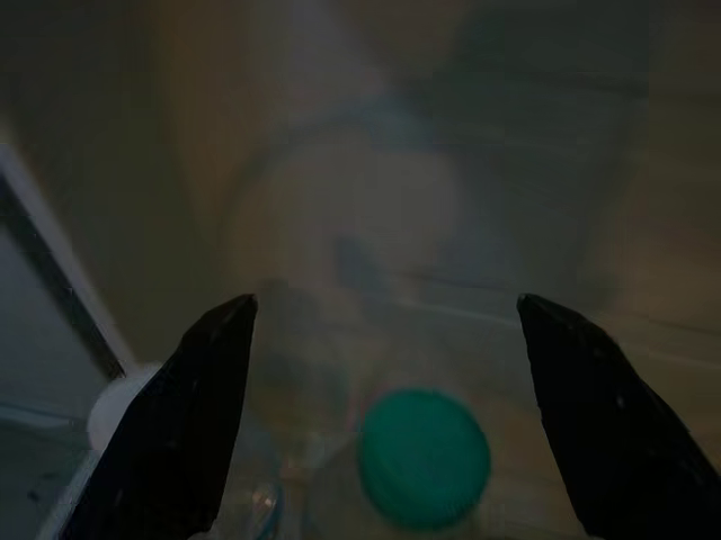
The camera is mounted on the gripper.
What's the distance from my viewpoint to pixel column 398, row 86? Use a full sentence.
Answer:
From the viewpoint of this photo, pixel column 398, row 86 is 15.6 cm away.
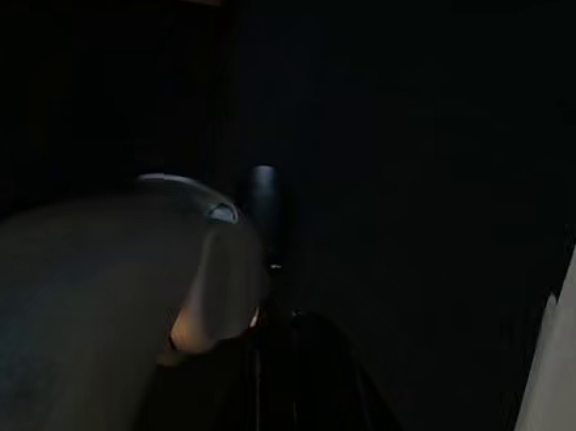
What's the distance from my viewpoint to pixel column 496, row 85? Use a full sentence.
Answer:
From the viewpoint of this photo, pixel column 496, row 85 is 66.0 cm away.
